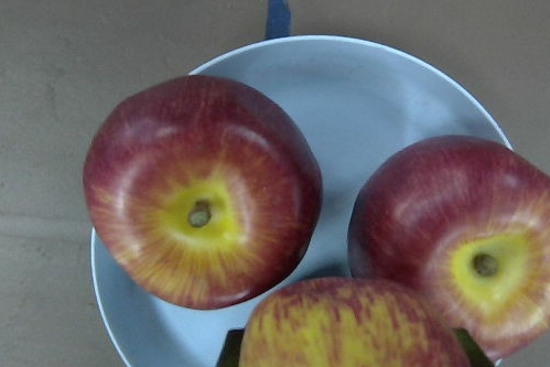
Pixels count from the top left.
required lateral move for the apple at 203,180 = left
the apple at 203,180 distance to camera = 151 millimeters
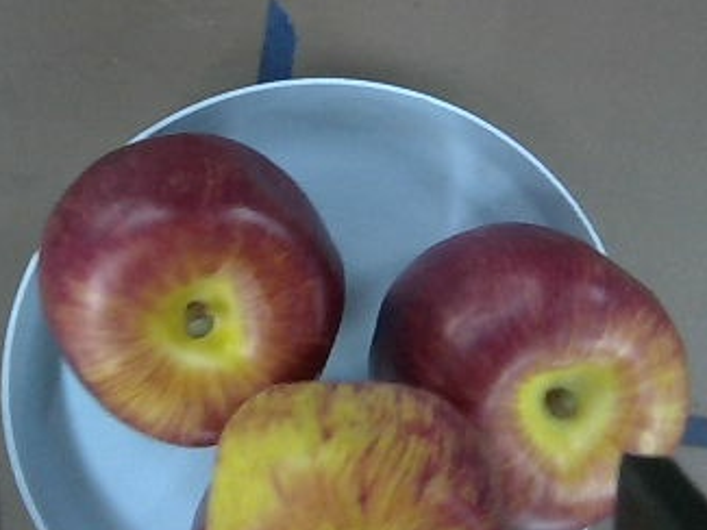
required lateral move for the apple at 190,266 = left
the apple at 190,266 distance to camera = 232 millimeters
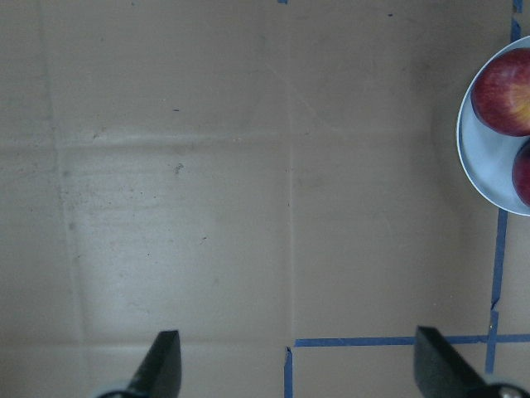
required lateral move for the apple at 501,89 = right
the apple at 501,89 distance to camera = 336 millimeters
